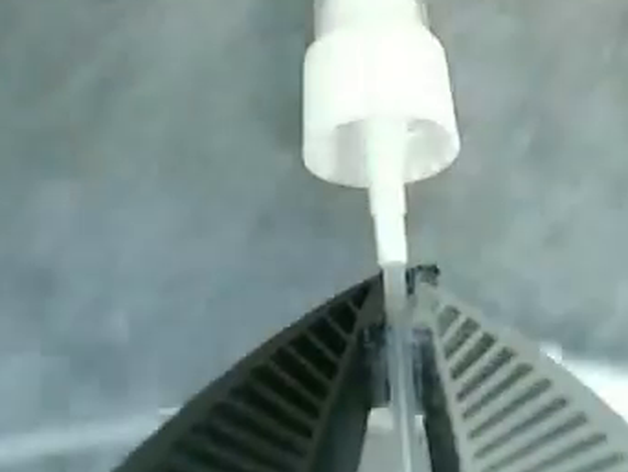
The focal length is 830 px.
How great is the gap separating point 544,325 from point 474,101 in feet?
0.135

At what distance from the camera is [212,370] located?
15.2 centimetres

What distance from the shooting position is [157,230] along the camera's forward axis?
155mm

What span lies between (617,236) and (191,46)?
0.084 metres

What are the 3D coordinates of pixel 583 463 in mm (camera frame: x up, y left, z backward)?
(-25, -29, -88)

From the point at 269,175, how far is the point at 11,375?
0.190 feet

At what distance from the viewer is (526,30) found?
14.3 cm

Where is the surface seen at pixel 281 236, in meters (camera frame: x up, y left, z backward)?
(0.000, 0.006, -0.150)

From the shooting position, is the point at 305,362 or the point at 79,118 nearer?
the point at 305,362

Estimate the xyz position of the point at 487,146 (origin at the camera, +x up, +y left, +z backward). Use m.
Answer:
(0.016, -0.031, -0.144)

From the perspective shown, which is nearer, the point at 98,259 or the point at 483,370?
the point at 483,370

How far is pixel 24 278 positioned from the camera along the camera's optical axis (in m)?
0.159

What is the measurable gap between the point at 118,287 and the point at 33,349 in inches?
0.74

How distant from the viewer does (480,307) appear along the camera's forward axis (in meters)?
0.143

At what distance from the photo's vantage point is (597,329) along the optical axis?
0.139m

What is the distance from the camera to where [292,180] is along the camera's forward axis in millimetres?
150

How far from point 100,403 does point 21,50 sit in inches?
2.62

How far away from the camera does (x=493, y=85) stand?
14.4 centimetres

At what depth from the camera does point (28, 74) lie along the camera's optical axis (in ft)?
0.528

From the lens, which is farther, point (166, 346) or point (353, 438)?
point (166, 346)
